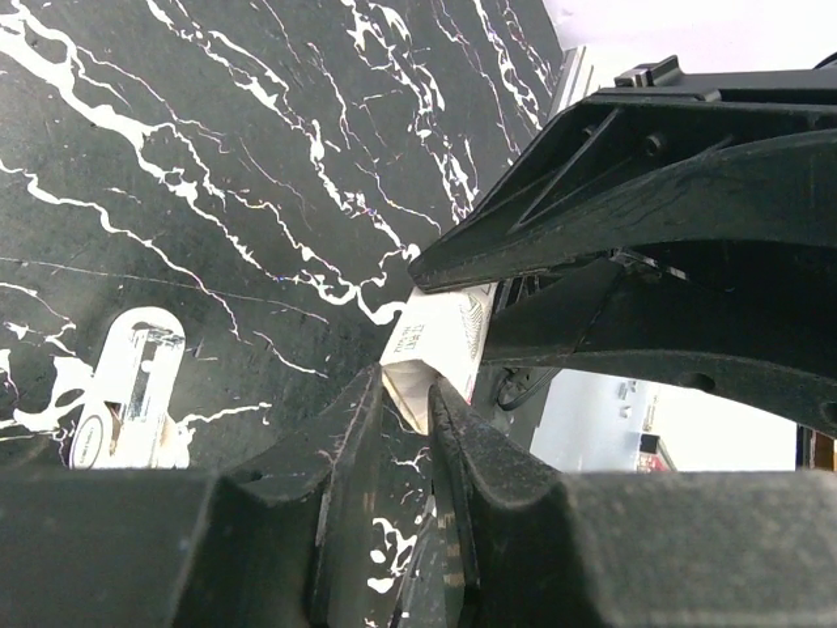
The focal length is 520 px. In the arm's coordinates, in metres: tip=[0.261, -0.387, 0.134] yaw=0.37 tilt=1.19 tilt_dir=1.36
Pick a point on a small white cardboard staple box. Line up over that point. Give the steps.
Small white cardboard staple box: pixel (437, 339)
Where the gripper would land: (402, 382)
Error right in the image: about 0.005 m
Error up in the image: about 0.013 m
Image right, in the arm's axes = (cos(yaw), sin(yaw)) = (cos(0.37), sin(0.37)) = (0.932, 0.362)
Image up, in the arm's axes = (-sin(yaw), cos(yaw)) = (-0.362, 0.932)
Move = error right * image right + error up * image up = 0.005 * (0.932, 0.362) + 0.013 * (-0.362, 0.932) = (0.000, 0.014) m
New position = tip + move = (0.261, -0.387) + (0.000, 0.014) = (0.261, -0.373) m
Distance to move = sqrt(0.000^2 + 0.014^2) = 0.014 m
Already lined up (within 0.02 m)? 0.014 < 0.02, so yes
